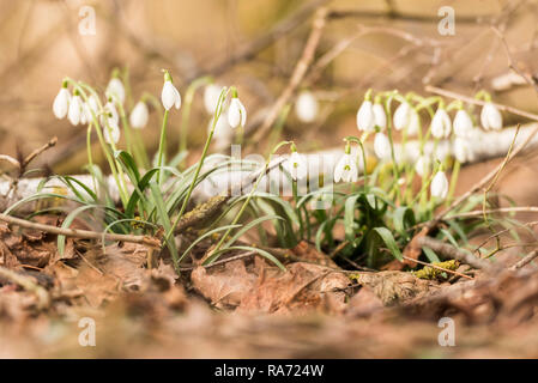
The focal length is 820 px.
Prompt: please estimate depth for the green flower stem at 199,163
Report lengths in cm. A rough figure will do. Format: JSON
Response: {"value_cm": 57}

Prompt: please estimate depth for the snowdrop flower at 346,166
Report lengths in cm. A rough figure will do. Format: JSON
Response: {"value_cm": 59}

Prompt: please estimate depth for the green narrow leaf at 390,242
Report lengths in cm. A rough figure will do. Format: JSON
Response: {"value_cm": 59}

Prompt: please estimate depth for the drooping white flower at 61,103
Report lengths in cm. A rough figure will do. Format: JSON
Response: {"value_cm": 62}

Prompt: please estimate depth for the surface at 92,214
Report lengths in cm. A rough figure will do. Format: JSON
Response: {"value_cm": 60}

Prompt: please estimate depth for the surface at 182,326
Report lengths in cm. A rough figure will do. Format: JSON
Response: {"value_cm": 46}

